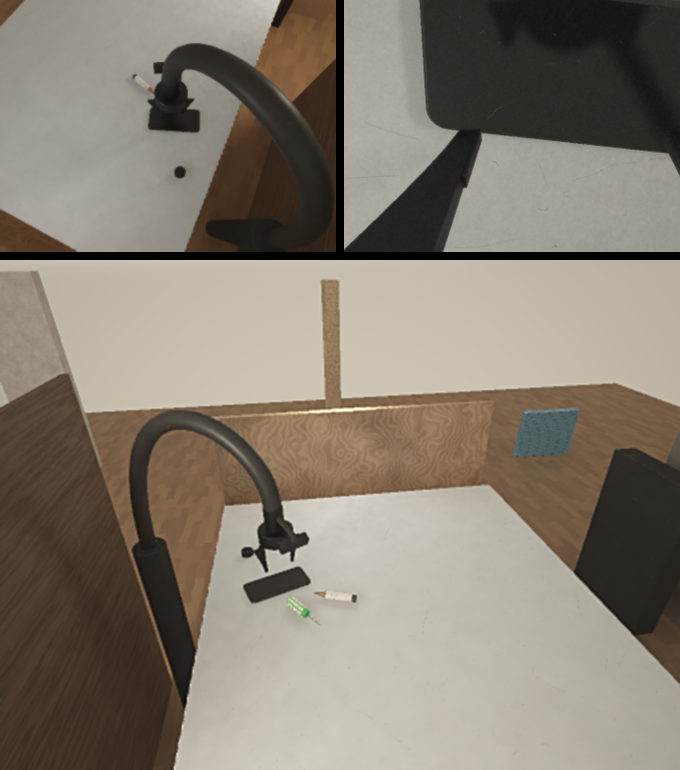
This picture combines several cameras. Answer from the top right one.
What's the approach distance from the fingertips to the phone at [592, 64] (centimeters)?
It's 4.3 cm.
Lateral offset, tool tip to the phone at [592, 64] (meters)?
That's 0.011 m right.
